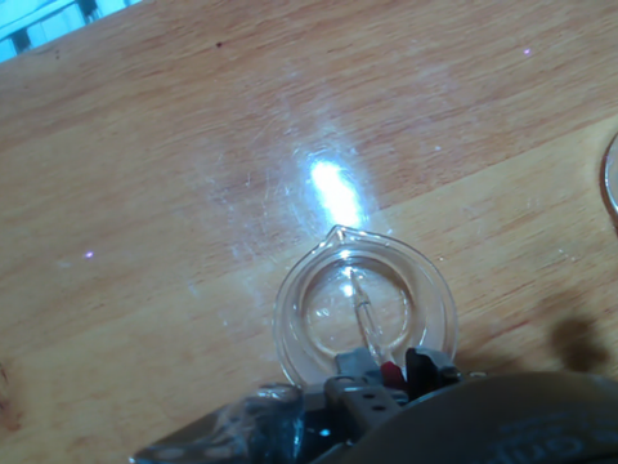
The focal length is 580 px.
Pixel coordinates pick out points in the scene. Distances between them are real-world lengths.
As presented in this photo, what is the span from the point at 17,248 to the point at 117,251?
0.06 m

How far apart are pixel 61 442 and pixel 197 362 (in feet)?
0.29

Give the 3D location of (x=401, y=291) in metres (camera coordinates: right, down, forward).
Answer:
(0.050, 0.032, 0.316)

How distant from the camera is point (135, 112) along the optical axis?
0.33 m

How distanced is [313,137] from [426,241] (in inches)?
3.33

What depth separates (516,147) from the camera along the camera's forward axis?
32.0cm

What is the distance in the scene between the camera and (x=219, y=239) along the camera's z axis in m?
0.32

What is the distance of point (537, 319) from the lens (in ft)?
1.02

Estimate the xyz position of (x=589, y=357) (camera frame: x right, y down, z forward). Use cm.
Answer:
(14.5, 6.5, 30.9)

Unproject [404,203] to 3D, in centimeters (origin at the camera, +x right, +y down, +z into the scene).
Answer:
(5.2, -1.6, 32.0)

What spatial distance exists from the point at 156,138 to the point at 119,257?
70 millimetres

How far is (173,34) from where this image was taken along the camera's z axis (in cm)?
33.4

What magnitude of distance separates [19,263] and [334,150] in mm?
189

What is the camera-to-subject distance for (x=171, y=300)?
0.32m

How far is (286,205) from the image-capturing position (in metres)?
0.32

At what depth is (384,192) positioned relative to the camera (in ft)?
1.05

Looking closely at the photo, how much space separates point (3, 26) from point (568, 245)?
342 mm

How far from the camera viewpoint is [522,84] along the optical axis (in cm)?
32.2
